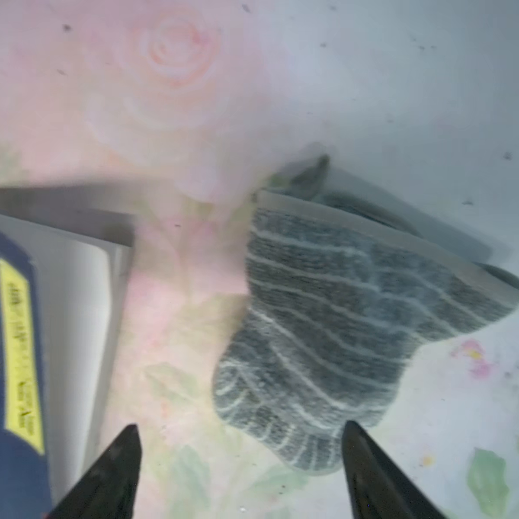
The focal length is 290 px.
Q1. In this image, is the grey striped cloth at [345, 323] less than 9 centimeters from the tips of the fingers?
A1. yes

